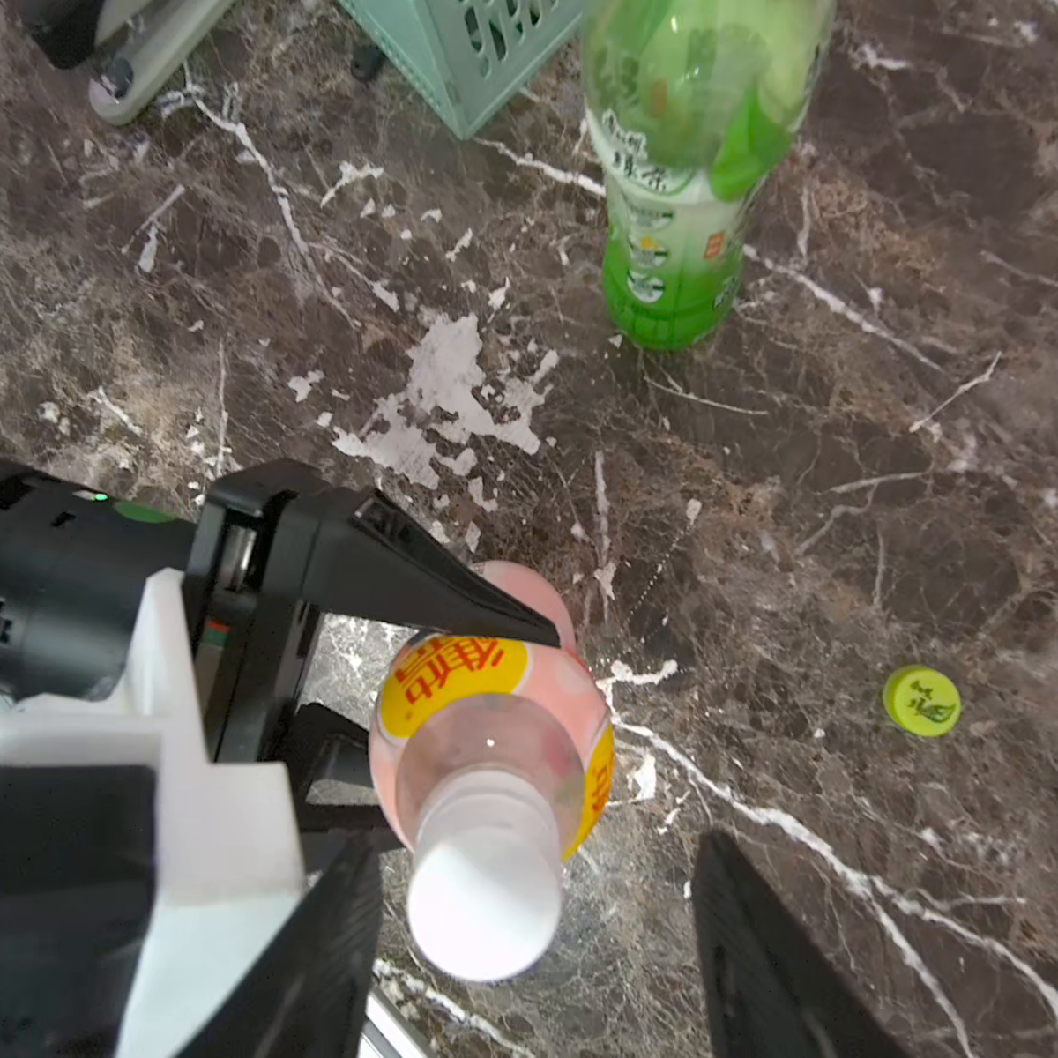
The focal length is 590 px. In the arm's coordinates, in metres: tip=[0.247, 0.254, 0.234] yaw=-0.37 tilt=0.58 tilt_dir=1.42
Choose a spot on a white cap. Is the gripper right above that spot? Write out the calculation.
White cap: at (483, 905)
Where the gripper would land: (557, 805)
Offset right in the picture ≈ -0.012 m
Offset up in the picture ≈ -0.012 m
Picture right, in the arm's axes = (cos(yaw), sin(yaw)) = (cos(-0.37), sin(-0.37)) = (0.932, -0.362)
Picture up, in the arm's axes = (-sin(yaw), cos(yaw)) = (0.362, 0.932)
Move = offset right * picture right + offset up * picture up = -0.012 * (0.932, -0.362) + (-0.012) * (0.362, 0.932) = (-0.016, -0.007) m
Target = tip + move = (0.247, 0.254) + (-0.016, -0.007) = (0.231, 0.247) m
Distance to move = sqrt((-0.016)^2 + (-0.007)^2) = 0.017 m
Lined up (within 0.02 m)? 0.017 < 0.02, so yes
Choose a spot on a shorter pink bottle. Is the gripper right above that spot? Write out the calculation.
Shorter pink bottle: at (489, 725)
Where the gripper would land: (557, 805)
Offset right in the picture ≈ -0.019 m
Offset up in the picture ≈ 0.012 m
Picture right, in the arm's axes = (cos(yaw), sin(yaw)) = (cos(-0.37), sin(-0.37)) = (0.932, -0.362)
Picture up, in the arm's axes = (-sin(yaw), cos(yaw)) = (0.362, 0.932)
Move = offset right * picture right + offset up * picture up = -0.019 * (0.932, -0.362) + 0.012 * (0.362, 0.932) = (-0.013, 0.018) m
Target = tip + move = (0.247, 0.254) + (-0.013, 0.018) = (0.234, 0.272) m
Distance to move = sqrt((-0.013)^2 + 0.018^2) = 0.022 m
Lined up (within 0.02 m)? 0.022 >= 0.02, so no
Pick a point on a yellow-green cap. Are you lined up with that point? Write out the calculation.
Yellow-green cap: at (919, 696)
Where the gripper would land: (557, 805)
Offset right in the picture ≈ 0.154 m
Offset up in the picture ≈ -0.002 m
Picture right, in the arm's axes = (cos(yaw), sin(yaw)) = (cos(-0.37), sin(-0.37)) = (0.932, -0.362)
Picture up, in the arm's axes = (-sin(yaw), cos(yaw)) = (0.362, 0.932)
Move = offset right * picture right + offset up * picture up = 0.154 * (0.932, -0.362) + (-0.002) * (0.362, 0.932) = (0.143, -0.058) m
Target = tip + move = (0.247, 0.254) + (0.143, -0.058) = (0.390, 0.196) m
Distance to move = sqrt(0.143^2 + (-0.058)^2) = 0.154 m
Lined up (within 0.02 m)? 0.154 >= 0.02, so no
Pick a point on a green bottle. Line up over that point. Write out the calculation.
Green bottle: at (701, 71)
Where the gripper would land: (557, 805)
Offset right in the picture ≈ 0.035 m
Offset up in the picture ≈ 0.163 m
Picture right, in the arm's axes = (cos(yaw), sin(yaw)) = (cos(-0.37), sin(-0.37)) = (0.932, -0.362)
Picture up, in the arm's axes = (-sin(yaw), cos(yaw)) = (0.362, 0.932)
Move = offset right * picture right + offset up * picture up = 0.035 * (0.932, -0.362) + 0.163 * (0.362, 0.932) = (0.092, 0.139) m
Target = tip + move = (0.247, 0.254) + (0.092, 0.139) = (0.339, 0.393) m
Distance to move = sqrt(0.092^2 + 0.139^2) = 0.167 m
Lined up before moving (within 0.02 m)? 0.167 >= 0.02, so no
